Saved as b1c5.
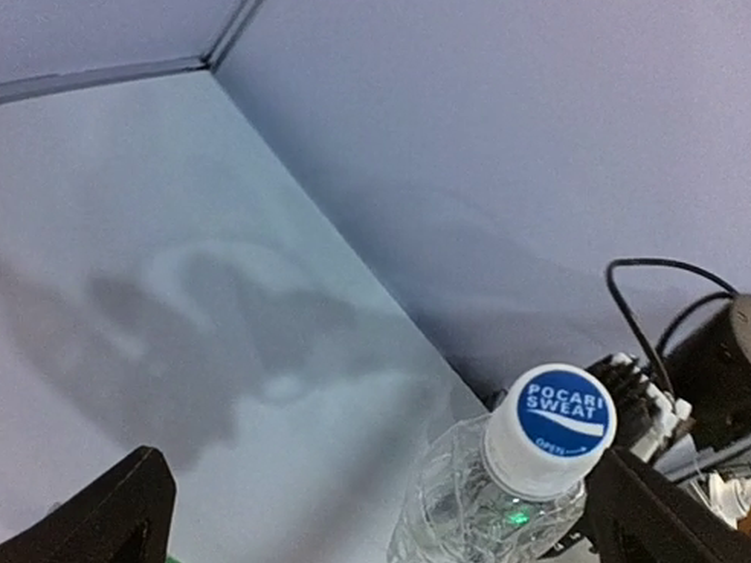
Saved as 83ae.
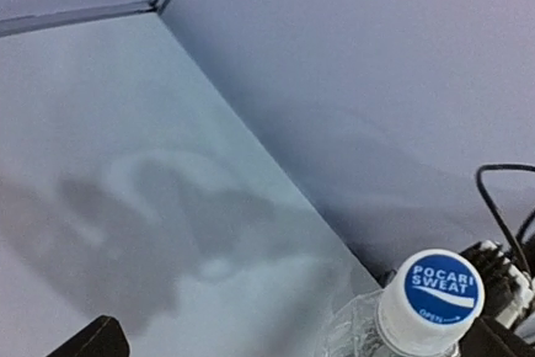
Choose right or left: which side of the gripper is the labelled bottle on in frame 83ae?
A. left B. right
B. right

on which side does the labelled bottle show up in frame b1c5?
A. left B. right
B. right

